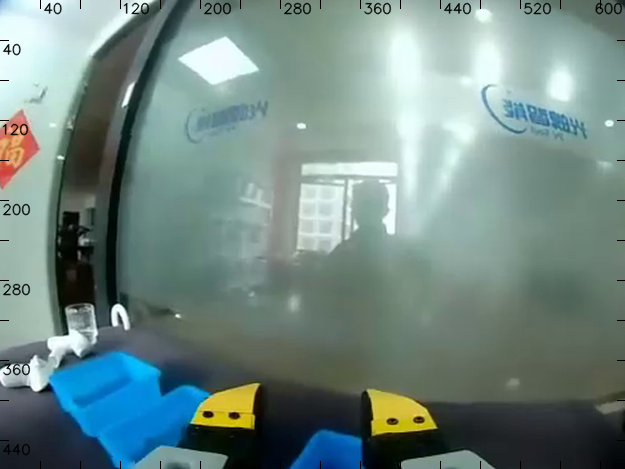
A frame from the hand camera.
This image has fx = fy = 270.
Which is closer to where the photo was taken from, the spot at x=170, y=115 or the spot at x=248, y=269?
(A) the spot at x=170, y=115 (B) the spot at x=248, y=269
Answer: (B)
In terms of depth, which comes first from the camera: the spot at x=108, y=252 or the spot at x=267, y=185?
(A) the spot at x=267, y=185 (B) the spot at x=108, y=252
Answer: (A)
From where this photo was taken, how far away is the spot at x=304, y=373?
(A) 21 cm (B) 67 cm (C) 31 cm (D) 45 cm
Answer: (D)
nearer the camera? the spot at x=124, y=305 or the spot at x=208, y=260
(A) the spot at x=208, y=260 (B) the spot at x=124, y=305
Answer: (A)
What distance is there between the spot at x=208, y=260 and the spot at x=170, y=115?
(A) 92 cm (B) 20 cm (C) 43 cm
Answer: (C)
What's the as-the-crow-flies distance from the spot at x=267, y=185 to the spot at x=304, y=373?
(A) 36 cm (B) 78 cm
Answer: (A)
